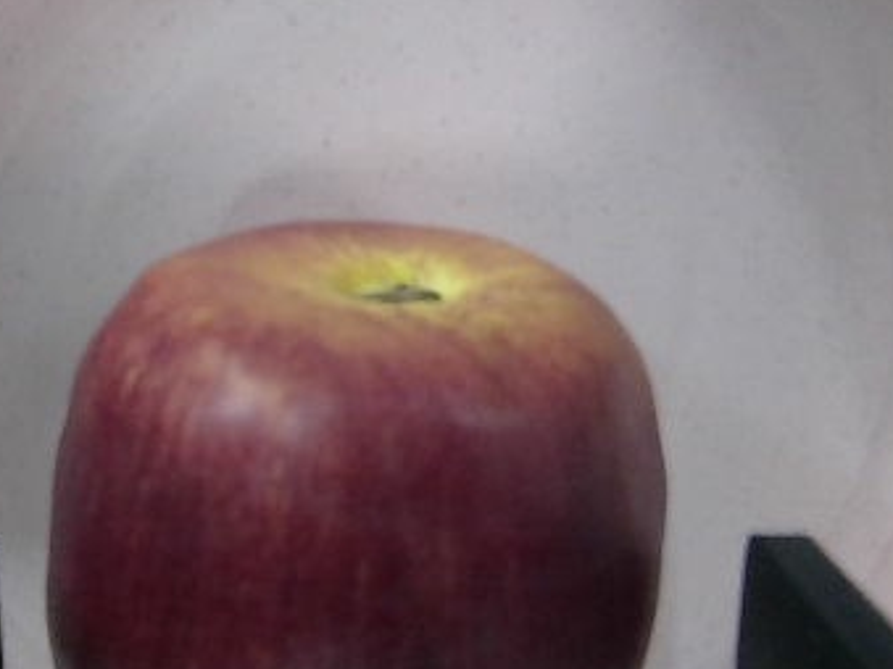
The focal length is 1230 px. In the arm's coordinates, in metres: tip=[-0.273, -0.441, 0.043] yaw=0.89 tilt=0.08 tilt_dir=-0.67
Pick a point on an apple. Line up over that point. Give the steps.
Apple: pixel (356, 496)
Where the gripper would land: (365, 573)
Gap right in the picture ≈ -0.002 m
Gap up in the picture ≈ 0.027 m
Picture right, in the arm's axes = (cos(yaw), sin(yaw)) = (cos(0.89), sin(0.89)) = (0.629, 0.777)
Picture up, in the arm's axes = (-sin(yaw), cos(yaw)) = (-0.777, 0.629)
Move = gap right * picture right + gap up * picture up = -0.002 * (0.629, 0.777) + 0.027 * (-0.777, 0.629) = (-0.022, 0.015) m
Target = tip + move = (-0.273, -0.441) + (-0.022, 0.015) = (-0.295, -0.426) m
Distance to move = sqrt((-0.022)^2 + 0.015^2) = 0.027 m
Lined up before the move (within 0.02 m)? 0.027 >= 0.02, so no
